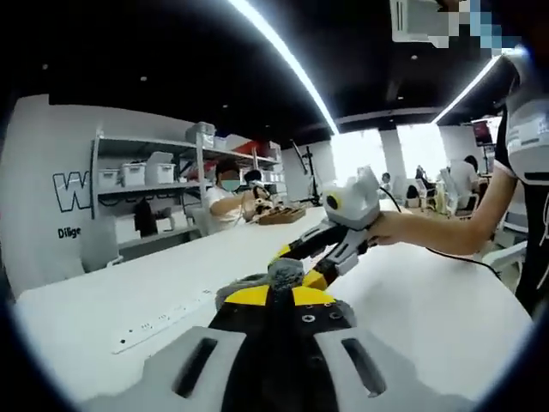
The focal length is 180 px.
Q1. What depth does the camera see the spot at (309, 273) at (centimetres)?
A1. About 21.1 cm

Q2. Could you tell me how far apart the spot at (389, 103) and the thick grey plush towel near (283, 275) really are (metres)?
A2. About 4.796 m

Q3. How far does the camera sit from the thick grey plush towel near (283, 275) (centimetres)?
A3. About 12.0 cm

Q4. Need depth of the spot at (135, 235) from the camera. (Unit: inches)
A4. About 67.7 in

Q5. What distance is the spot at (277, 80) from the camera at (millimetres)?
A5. About 2469 mm

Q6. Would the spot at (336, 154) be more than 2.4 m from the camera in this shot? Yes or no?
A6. Yes

